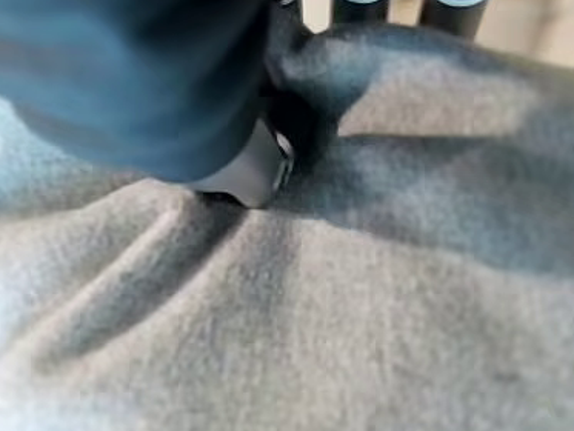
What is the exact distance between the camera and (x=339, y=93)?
0.345 feet

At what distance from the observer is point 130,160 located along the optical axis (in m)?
0.08

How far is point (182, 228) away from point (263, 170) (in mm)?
20

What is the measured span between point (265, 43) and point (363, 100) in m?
0.03

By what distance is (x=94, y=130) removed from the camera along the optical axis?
0.238 feet

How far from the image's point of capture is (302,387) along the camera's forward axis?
9.3 centimetres

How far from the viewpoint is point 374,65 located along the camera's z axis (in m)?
0.11

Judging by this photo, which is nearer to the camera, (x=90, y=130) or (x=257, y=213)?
(x=90, y=130)

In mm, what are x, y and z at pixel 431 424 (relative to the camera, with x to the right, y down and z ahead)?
(27, 39, 95)

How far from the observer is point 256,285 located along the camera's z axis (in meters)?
0.09

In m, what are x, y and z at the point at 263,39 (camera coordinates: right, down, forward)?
(-0.004, -0.029, 0.077)

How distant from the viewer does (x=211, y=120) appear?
7.7cm

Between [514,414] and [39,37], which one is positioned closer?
[39,37]

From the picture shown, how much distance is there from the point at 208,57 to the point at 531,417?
8.8cm

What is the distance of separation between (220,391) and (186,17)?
65mm

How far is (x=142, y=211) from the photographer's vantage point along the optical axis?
0.324ft

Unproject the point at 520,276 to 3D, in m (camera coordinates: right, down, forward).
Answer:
(0.047, 0.012, 0.103)

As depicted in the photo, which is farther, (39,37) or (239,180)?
(239,180)

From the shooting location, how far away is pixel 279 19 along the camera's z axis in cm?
10.6

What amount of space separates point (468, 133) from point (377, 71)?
0.075ft
